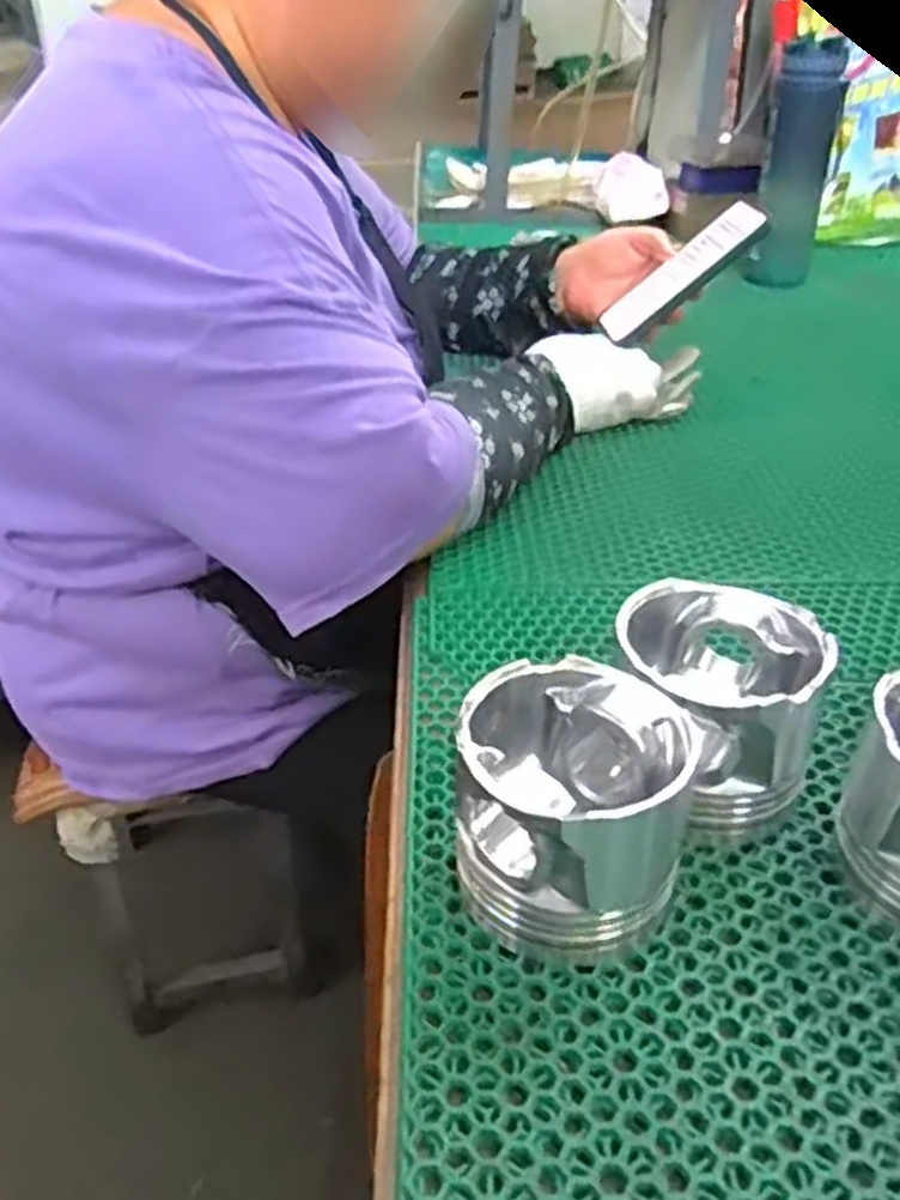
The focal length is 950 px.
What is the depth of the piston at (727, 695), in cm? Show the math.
Opposite edges: (724, 584), (724, 845)
True span ≈ 12.4 cm
Span in pixels = 845 - 584 = 261 px
Distance from the camera = focal length * true span / span in pixels = 950 * 12.4 / 261 = 45.1 cm
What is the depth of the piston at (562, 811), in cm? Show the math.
Opposite edges: (578, 656), (578, 964)
True span ≈ 13.1 cm
Span in pixels = 964 - 656 = 308 px
Distance from the camera = focal length * true span / span in pixels = 950 * 13.1 / 308 = 40.4 cm
